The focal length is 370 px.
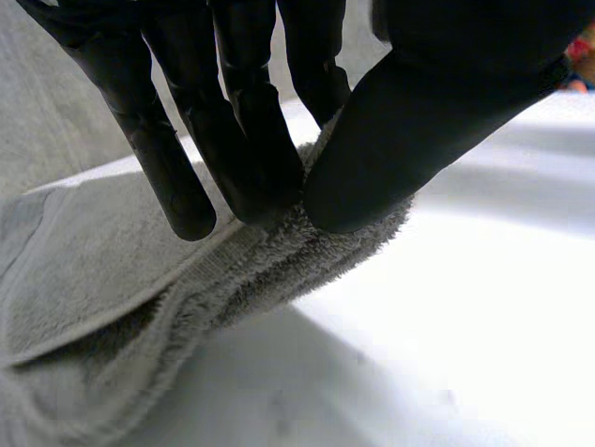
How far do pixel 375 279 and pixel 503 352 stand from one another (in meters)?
0.091

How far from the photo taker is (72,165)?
2.229 feet

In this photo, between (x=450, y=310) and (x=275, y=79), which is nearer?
(x=450, y=310)

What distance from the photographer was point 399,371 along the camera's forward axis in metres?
0.194

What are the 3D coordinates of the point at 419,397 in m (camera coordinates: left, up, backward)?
(-0.061, -0.086, -0.180)

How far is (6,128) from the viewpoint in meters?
0.604

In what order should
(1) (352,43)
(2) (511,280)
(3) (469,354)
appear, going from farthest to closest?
(1) (352,43) > (2) (511,280) > (3) (469,354)

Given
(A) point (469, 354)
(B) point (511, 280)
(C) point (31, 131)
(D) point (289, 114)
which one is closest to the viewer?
(A) point (469, 354)

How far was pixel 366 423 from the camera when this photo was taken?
0.173m

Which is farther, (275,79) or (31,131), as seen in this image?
(275,79)

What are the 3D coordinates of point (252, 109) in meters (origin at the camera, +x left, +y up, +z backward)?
(0.017, 0.043, -0.138)

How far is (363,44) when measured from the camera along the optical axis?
104.9 centimetres

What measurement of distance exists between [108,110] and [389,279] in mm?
656

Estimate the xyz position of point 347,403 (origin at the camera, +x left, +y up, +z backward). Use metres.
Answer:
(-0.025, -0.090, -0.183)

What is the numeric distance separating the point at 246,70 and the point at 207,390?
0.166 meters

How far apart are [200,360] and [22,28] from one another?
0.655 m

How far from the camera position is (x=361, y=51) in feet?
3.447

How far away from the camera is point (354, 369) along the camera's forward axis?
0.654 feet

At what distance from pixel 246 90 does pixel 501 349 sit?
18.5cm

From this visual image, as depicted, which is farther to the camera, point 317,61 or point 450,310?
point 450,310

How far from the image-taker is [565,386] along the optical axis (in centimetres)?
17.5

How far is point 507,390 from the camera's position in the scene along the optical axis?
6.95 inches

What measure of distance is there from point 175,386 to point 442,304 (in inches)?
6.63
